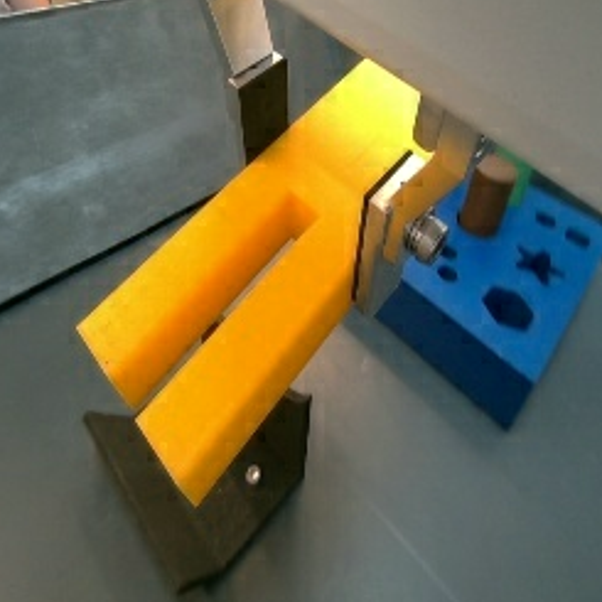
[request] Which is closest to the camera between point (65, 330) and point (210, 190)? Return JSON.
[reply] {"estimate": "point (65, 330)"}
[request] Find how much deeper point (470, 288) is than point (251, 202) in this image. Answer in meters. Return JSON.
[reply] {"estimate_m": 0.218}
[request] distance from camera to point (18, 308) (meters)? Return JSON.
[reply] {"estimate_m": 0.369}
[request] What's the depth of point (443, 399) in this frame (meters)? Return JSON.
[reply] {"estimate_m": 0.337}
